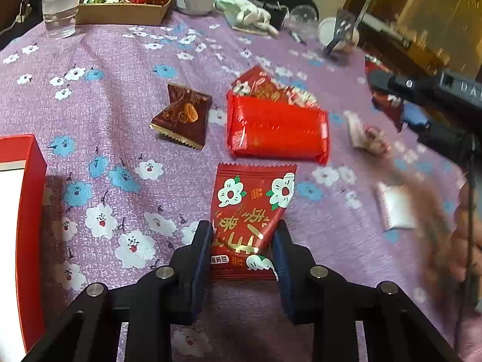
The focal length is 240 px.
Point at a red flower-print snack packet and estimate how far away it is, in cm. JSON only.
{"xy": [249, 217], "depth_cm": 11.3}
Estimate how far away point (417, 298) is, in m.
0.147
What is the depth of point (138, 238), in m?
0.121
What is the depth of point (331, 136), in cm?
26.1
